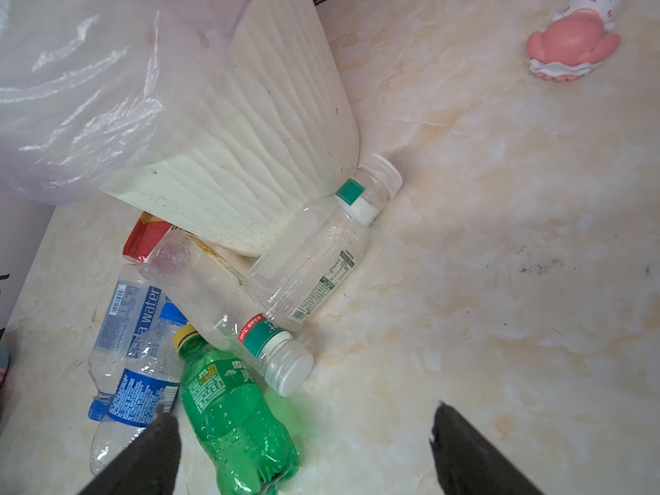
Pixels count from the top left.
Looking at the image, how far left or right of the fingertips is the green bottle at pixel x=245, y=441, in cm? No need to be exact.
5 centimeters left
In this picture, the pink toy at pixel x=564, y=51 is left of the gripper or right?
right
in gripper frame, up/down to the pink toy at pixel x=564, y=51, in cm? No need to be exact.
11 centimeters up
Report the green bottle at pixel x=245, y=441's offset above or below the gripper's aim line in the gripper frame. Answer in cm. No need to be exact.
14 centimeters down
Forward gap along the gripper's pointing direction between gripper tips and the green bottle at pixel x=245, y=441, in cm? No need to be exact.
approx. 9 centimeters
